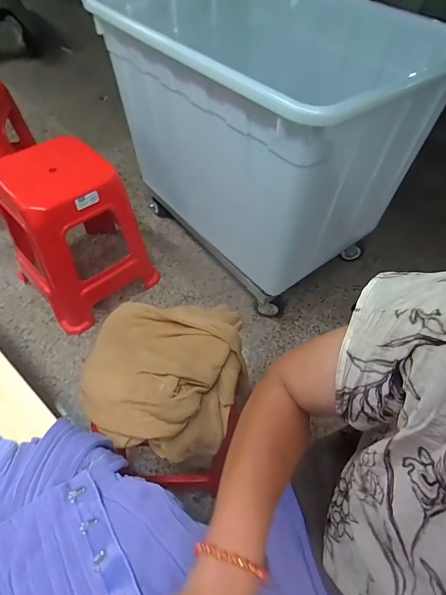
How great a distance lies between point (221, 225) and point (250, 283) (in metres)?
0.218

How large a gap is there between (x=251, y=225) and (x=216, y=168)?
0.212m

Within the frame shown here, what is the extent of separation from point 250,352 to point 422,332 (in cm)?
107.5

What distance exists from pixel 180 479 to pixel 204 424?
0.302m

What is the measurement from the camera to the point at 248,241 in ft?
4.068

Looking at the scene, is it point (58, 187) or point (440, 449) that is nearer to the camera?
point (440, 449)

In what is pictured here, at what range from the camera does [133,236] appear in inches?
47.50

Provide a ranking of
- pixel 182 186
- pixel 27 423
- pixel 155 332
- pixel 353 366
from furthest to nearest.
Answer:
1. pixel 182 186
2. pixel 155 332
3. pixel 27 423
4. pixel 353 366

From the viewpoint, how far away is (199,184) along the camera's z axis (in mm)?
1163

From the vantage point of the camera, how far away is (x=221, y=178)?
1059 mm

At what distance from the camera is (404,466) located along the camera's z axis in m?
0.283

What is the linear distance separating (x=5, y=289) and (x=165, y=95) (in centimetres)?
90.3

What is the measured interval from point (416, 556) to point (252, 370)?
3.167ft

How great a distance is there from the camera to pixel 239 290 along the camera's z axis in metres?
1.406

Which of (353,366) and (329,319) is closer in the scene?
(353,366)

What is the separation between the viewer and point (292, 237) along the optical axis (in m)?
1.210

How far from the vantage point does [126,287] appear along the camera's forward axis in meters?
1.375

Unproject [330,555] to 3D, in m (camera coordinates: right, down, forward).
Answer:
(0.129, 0.308, 0.436)

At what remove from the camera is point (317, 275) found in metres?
1.429

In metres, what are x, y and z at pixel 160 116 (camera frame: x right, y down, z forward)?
(-0.188, -0.545, 1.097)

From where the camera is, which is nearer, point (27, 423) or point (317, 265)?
point (27, 423)

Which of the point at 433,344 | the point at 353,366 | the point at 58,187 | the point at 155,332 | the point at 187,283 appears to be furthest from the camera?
the point at 187,283

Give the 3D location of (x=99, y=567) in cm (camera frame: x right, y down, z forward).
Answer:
(-11.1, 24.3, 32.9)
